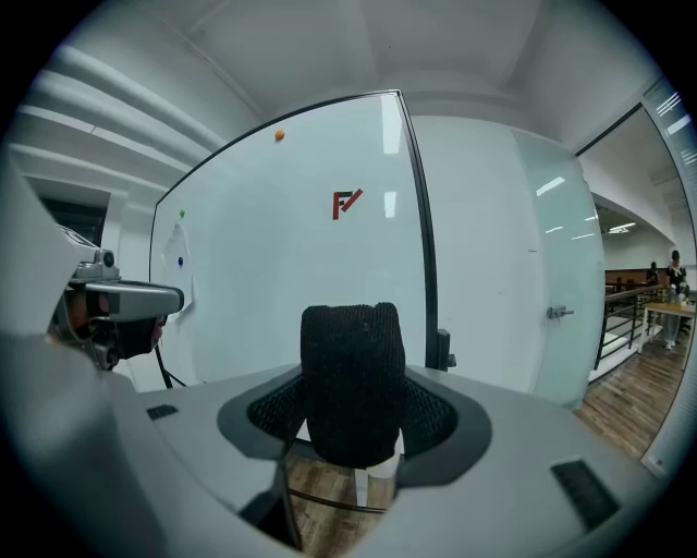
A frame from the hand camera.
Prompt: From this vantage point, how far off is the black eraser at (352,371)?
Response: ~8 cm.

Prompt: Find the distance between the black eraser at (352,371) and pixel (375,143).
Response: ~39 cm.

Prompt: Can you tell how far pixel (351,295) is from the camera?
Response: ~29 cm.

